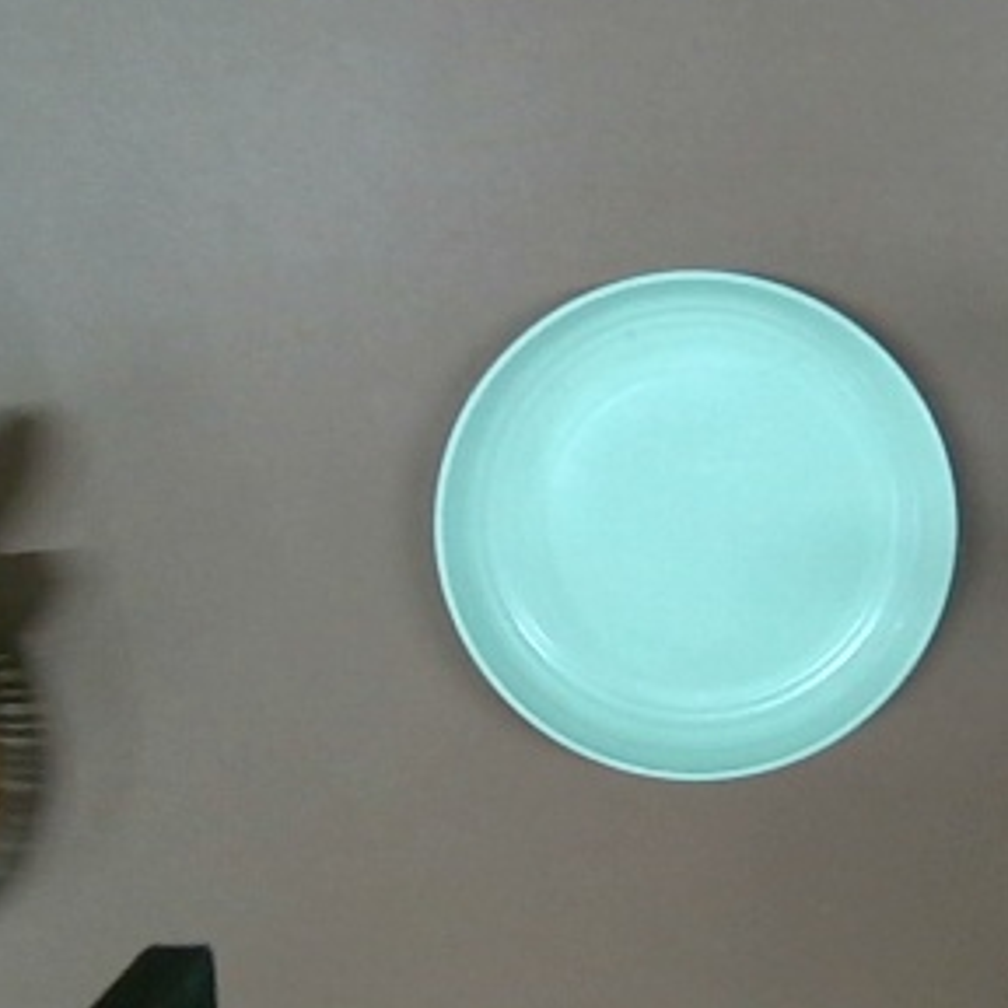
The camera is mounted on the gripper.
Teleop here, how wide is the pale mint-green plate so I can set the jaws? About 19.9 cm, judging by the image.
